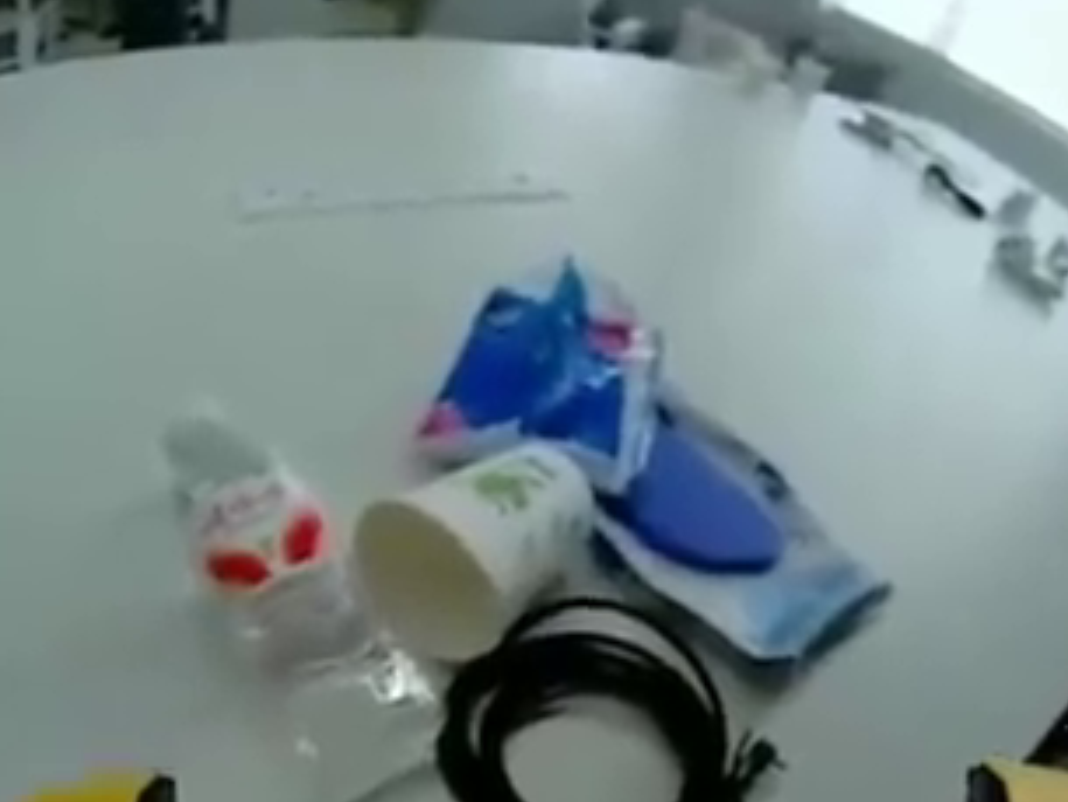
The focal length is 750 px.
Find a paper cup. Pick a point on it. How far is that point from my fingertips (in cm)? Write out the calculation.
Where the fingertips would meet: pixel (535, 756), depth ≈ 12.4 cm
Paper cup: pixel (456, 551), depth ≈ 25.5 cm
Ahead = object depth − fingertip depth = 25.5 − 12.4 = 13.1 cm
Right of the fingertips ≈ -3.0 cm
Down from the fingertips ≈ -2.2 cm
Straight-line distance = √(ahead² + right² + down²) = √(13.1² + (-3.0)² + (-2.2)²) = 13.6 cm
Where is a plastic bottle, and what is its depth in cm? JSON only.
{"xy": [260, 541], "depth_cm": 24.7}
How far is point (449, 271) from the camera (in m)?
0.51
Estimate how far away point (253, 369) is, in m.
0.39
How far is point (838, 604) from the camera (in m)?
0.33
